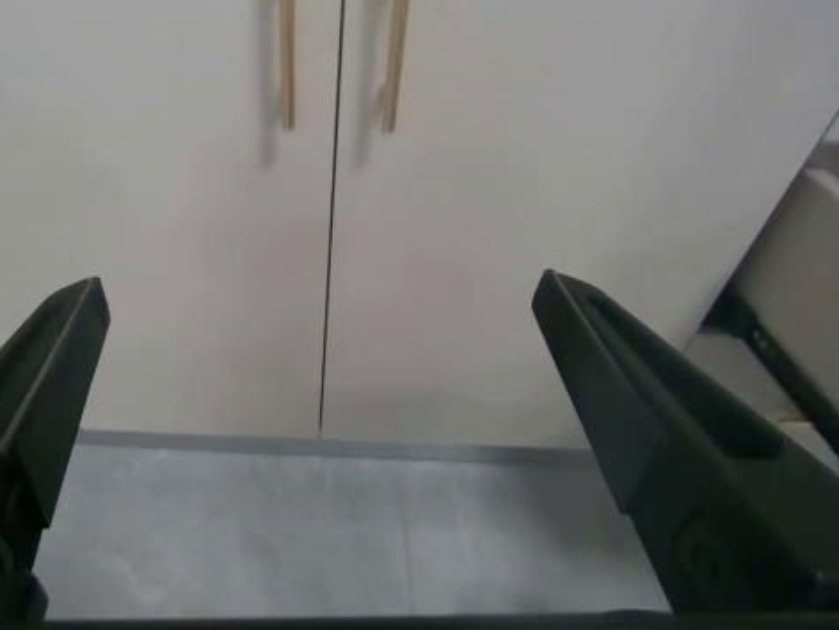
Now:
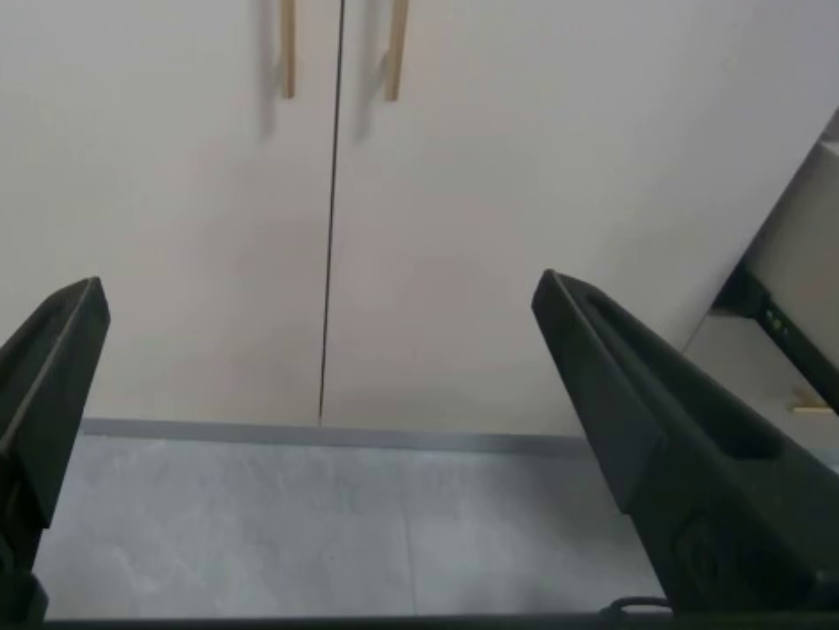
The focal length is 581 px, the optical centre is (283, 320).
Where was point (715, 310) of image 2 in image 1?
[705, 328]
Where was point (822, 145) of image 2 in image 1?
[806, 173]
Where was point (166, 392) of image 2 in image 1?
[168, 405]
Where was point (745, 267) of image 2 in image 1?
[733, 288]
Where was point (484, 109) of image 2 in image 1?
[479, 139]
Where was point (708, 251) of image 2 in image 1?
[697, 273]
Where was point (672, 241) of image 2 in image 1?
[662, 263]
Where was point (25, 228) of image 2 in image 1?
[32, 249]
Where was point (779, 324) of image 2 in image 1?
[765, 344]
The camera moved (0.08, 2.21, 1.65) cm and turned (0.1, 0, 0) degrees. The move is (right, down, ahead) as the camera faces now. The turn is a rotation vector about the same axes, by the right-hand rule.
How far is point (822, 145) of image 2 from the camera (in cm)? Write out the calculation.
In image 1: (806, 173)
Lens distortion: too large to triangulate
Depth by eye ≈ 50.9 cm
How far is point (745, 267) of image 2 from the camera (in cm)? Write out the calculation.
In image 1: (733, 288)
Lens distortion: small
With the camera's turn undone = (733, 288) rotated by (-0.1, 0, 0) degrees = (733, 289)
Parallax in y = 289 - 267 = 22 px
Pixels from centre = 289 - 320 = -31 px
Depth = (focal length × move down - pixels from centre × move ahead) / parallax = (581 × 2.21 - (-31) × 1.65) / 22 = (1284.01 - (-51.15)) / 22 = 1335.16 / 22 = 60.7 cm
